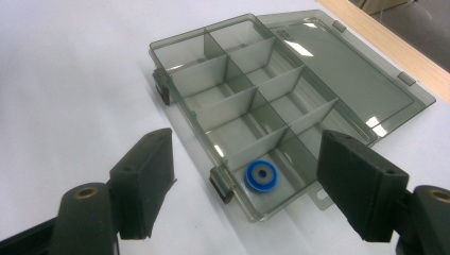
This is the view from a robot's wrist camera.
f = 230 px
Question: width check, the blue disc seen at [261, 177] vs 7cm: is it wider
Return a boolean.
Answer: False

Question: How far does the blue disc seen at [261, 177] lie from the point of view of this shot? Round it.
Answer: About 20cm.

